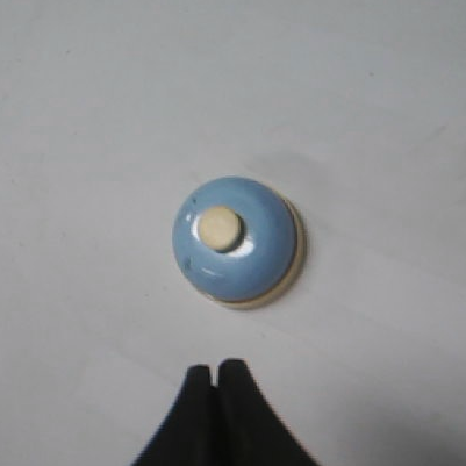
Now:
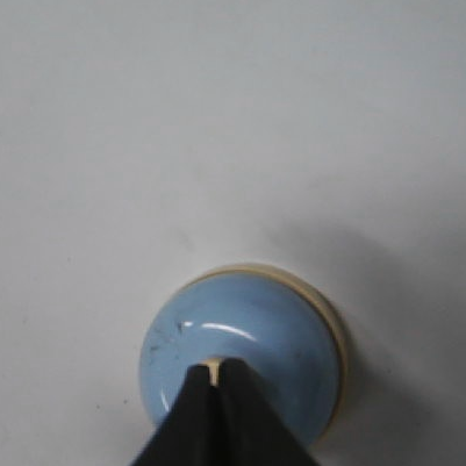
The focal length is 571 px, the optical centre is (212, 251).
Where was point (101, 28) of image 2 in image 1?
[138, 63]
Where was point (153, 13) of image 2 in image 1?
[169, 51]
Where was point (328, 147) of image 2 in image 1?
[277, 109]
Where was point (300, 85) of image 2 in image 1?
[257, 78]
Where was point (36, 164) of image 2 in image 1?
[100, 145]
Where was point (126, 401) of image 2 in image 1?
[162, 283]
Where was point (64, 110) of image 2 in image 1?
[117, 112]
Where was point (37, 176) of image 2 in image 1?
[101, 152]
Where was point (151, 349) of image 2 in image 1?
[176, 215]
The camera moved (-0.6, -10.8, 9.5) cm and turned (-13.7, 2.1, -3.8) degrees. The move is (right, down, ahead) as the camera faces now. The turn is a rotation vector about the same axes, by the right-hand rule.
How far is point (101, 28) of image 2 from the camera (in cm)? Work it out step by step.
In image 1: (138, 63)
Lens distortion: small
Corrected for the turn = (138, 63) rotated by (13.7, -2.1, 3.8) degrees = (125, -112)
Parallax in y = -112 - 28 = -140 px
Pixels from centre = -112 - 251 = -363 px
Depth = (focal length · move down - pixels from centre · move ahead) / parallax = (571 · (-10.8) - (-363) · 9.5) / (-140) = (-6166.8 - (-3448.5)) / (-140) = -2718.3 / (-140) = 19.4 cm
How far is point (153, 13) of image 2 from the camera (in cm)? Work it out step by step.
In image 1: (169, 51)
Lens distortion: small
Corrected for the turn = (169, 51) rotated by (13.7, -2.1, 3.8) degrees = (161, -124)
Parallax in y = -124 - 13 = -137 px
Pixels from centre = -124 - 251 = -375 px
Depth = (focal length · move down - pixels from centre · move ahead) / parallax = (571 · (-10.8) - (-375) · 9.5) / (-137) = (-6166.8 - (-3562.5)) / (-137) = -2604.3 / (-137) = 19.0 cm
